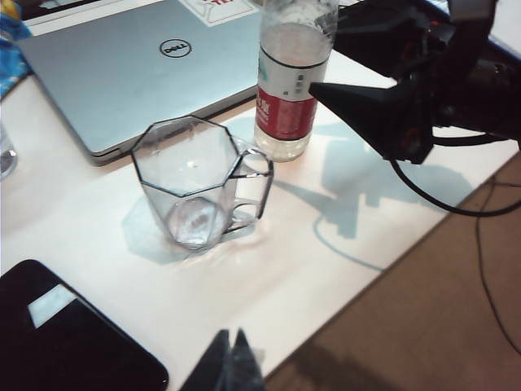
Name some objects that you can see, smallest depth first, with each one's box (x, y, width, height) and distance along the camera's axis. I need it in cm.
- black smartphone: [0, 260, 169, 131], 28.0 cm
- clear plastic mug: [131, 116, 143, 134], 34.1 cm
- clear glass cup: [0, 122, 18, 58], 36.4 cm
- gray Dell laptop: [19, 0, 241, 165], 44.0 cm
- blue plastic bag: [0, 0, 31, 99], 44.8 cm

